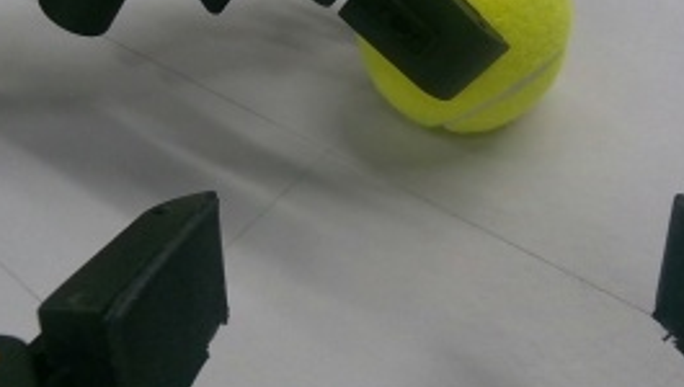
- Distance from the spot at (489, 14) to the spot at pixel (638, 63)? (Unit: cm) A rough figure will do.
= 10
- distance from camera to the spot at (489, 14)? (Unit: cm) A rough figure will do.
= 15
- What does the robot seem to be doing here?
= It seems to be working with a tennis ball using its dark gripper fingers.
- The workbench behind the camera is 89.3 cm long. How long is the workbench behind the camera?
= The workbench behind the camera is 89.3 cm long.
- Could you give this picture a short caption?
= Tennis ball near black gripper fingers
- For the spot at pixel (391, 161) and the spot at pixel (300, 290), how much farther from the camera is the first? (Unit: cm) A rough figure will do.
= 3
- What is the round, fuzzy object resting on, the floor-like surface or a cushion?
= Surface
